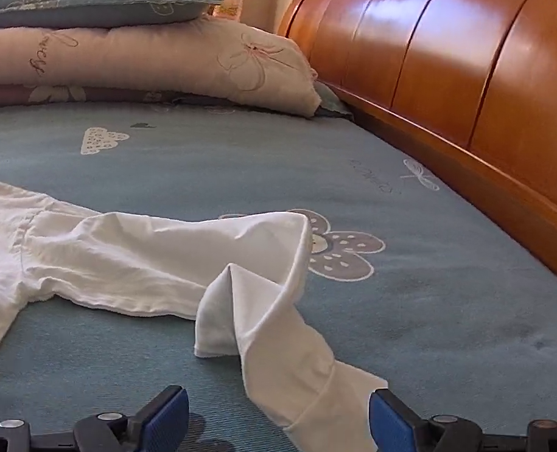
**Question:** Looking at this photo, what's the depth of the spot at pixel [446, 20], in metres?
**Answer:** Estimated at 0.75 m.

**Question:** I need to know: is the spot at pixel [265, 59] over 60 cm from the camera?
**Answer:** yep

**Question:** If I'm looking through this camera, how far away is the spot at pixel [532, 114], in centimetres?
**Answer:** Estimated at 55 cm.

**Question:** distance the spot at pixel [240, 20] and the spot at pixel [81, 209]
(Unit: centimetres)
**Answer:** Around 213 cm, point to point.

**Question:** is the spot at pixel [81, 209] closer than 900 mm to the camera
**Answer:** yep

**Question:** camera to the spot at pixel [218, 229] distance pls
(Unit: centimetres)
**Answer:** Its depth is about 32 cm.

